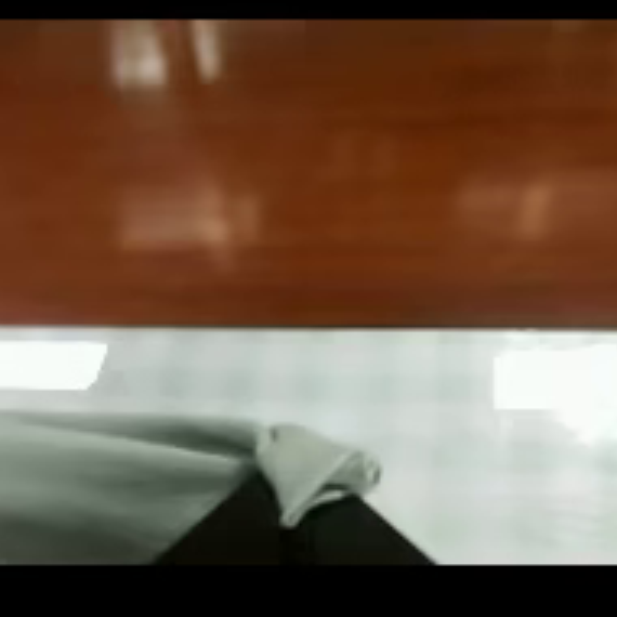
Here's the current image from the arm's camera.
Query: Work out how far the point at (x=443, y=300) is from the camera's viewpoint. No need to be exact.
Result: Estimated at 32 in.
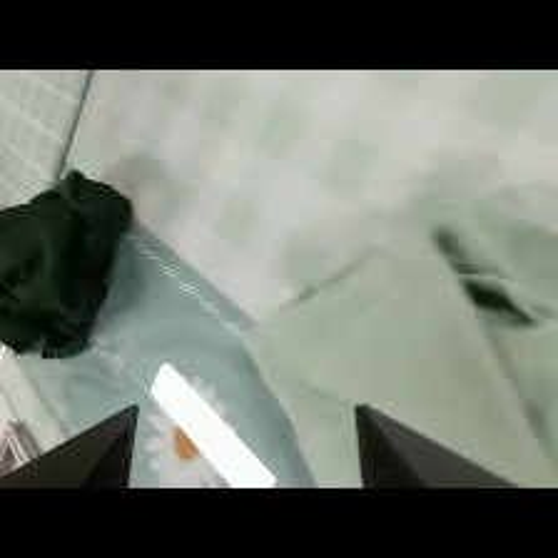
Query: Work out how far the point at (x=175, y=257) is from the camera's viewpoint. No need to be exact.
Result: Estimated at 22 in.
